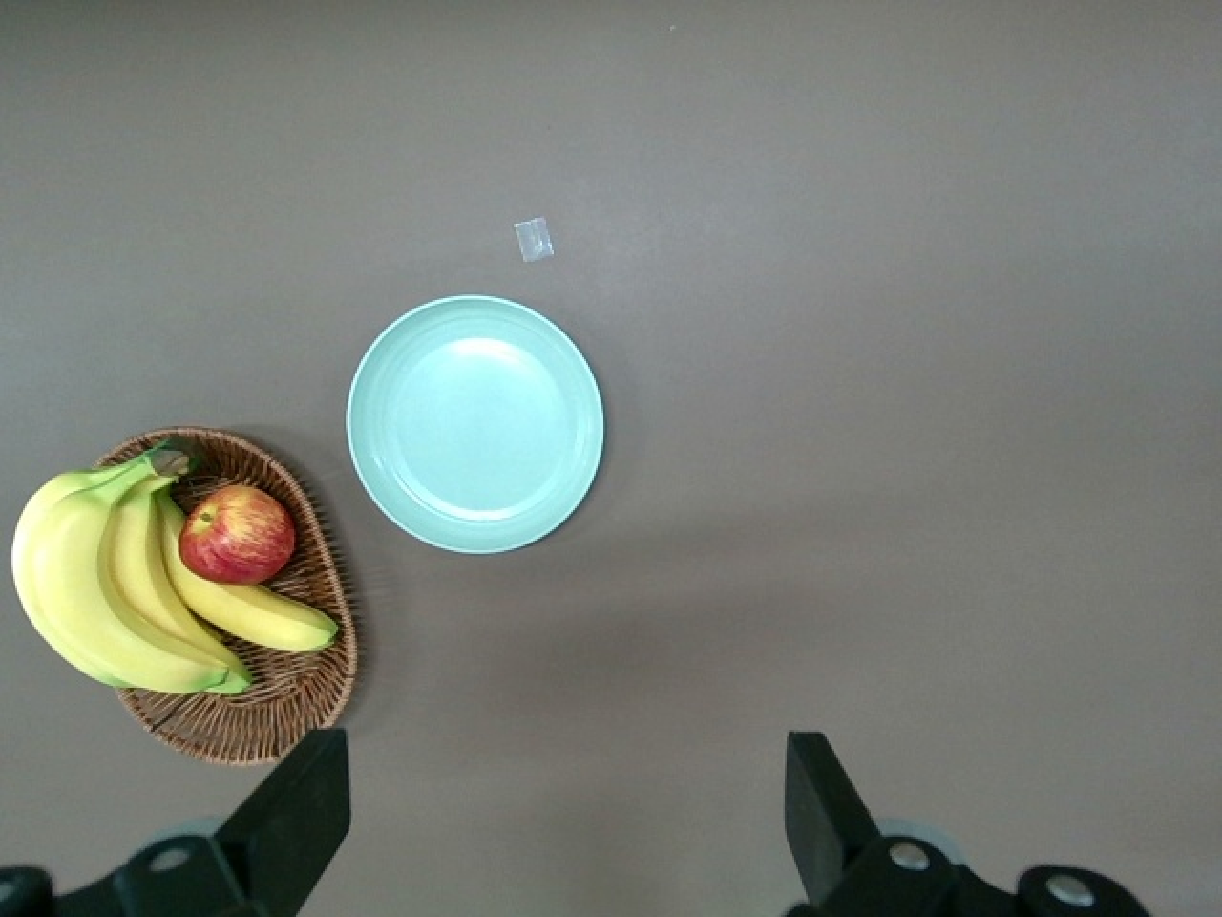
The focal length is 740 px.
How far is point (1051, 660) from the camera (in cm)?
60.4
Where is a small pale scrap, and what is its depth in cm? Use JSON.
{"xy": [531, 234], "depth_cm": 56.9}
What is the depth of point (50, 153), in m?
0.568
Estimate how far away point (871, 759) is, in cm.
61.8
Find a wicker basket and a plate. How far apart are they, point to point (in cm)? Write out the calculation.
Wicker basket: at (298, 692), depth ≈ 61.1 cm
Plate: at (472, 400), depth ≈ 58.1 cm
Gap in the image plane ≈ 28.3 cm
Depth gap = 61.1 - 58.1 = 3.0 cm
Total distance = √(gap in the image plane² + depth gap²) = √(28.3² + 3.0²) = 28.5 cm
